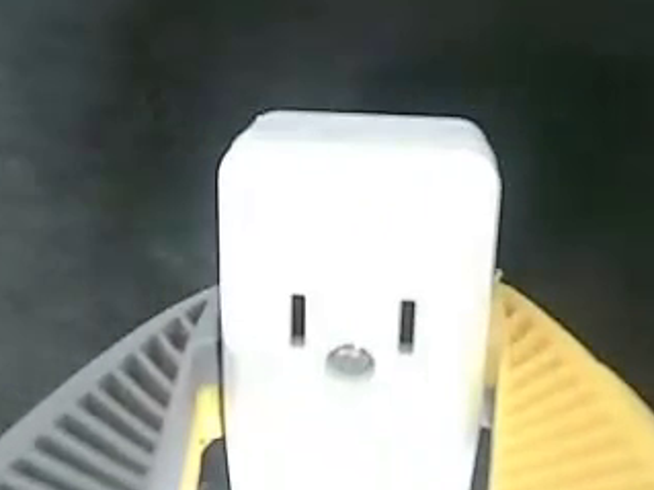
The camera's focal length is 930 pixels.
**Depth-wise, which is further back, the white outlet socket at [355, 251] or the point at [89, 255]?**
The point at [89, 255].

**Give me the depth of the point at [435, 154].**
~10.3 cm.

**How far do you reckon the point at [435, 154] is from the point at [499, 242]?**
~3.3 cm.

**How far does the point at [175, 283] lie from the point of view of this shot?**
~14.2 cm.

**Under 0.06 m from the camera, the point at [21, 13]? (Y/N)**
N.

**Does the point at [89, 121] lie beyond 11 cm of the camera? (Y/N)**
Y.

